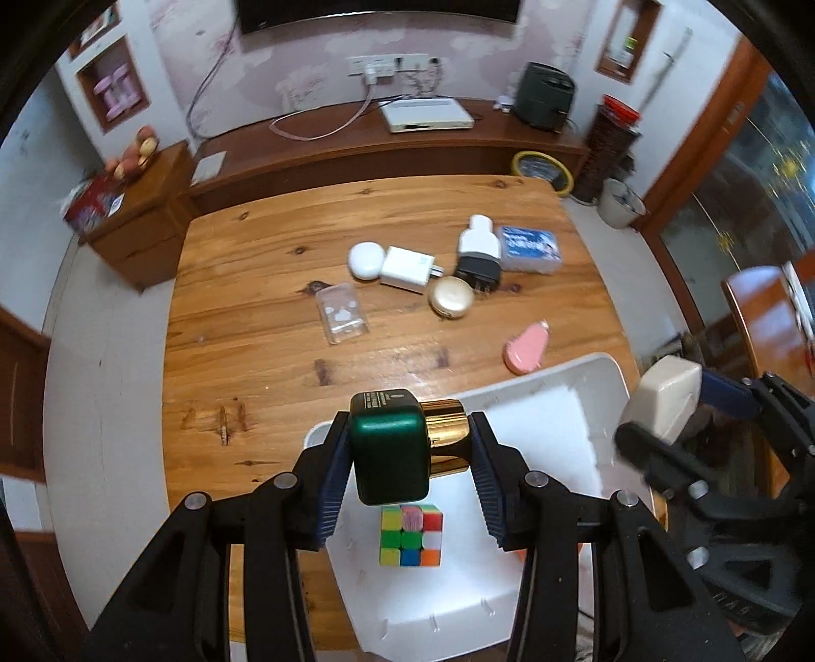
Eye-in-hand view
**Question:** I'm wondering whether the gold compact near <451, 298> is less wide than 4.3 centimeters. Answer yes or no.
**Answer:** No.

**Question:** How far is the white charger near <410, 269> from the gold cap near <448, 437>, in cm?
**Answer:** Somewhere around 28.9 centimeters.

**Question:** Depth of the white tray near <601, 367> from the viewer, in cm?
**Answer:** Maybe 28.6 centimeters.

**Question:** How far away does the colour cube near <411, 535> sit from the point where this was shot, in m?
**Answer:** Its depth is about 0.233 meters.

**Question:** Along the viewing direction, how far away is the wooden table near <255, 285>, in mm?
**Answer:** Maybe 375 millimeters.

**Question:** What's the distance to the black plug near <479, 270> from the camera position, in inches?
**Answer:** About 14.7 inches.

